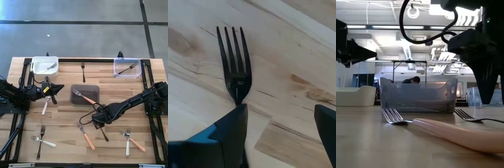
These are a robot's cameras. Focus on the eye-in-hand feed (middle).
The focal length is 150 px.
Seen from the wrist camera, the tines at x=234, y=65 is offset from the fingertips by 42 mm left.
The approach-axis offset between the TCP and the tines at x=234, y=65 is 31 mm.
